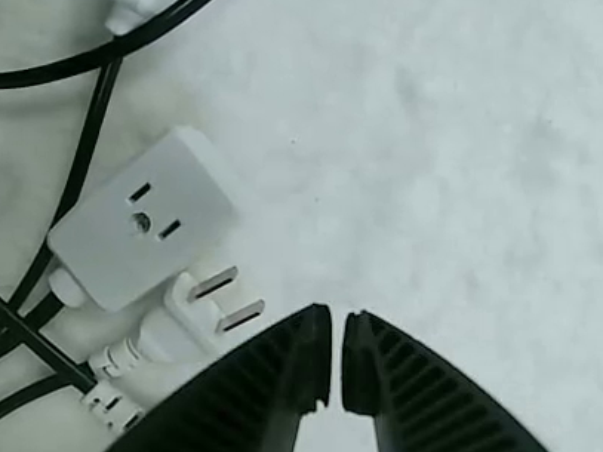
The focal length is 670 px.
### Give me the range from the camera to pixel (387, 220).
7.6 inches

### distance camera pixel (591, 194)
7.4 inches

### What's the distance to pixel (30, 132) from the camera position?
7.9 inches

### i need the depth for pixel (197, 62)
7.7 inches

### How far away does pixel (218, 257) sit from the point where this was shot?
7.8 inches

### Pixel (30, 132) from pixel (197, 62), distance?
2.0 inches

### Pixel (359, 282) closer than 3.3 inches to the lens?
No

### Along the viewing direction, how far away is pixel (191, 331)?
7.3 inches

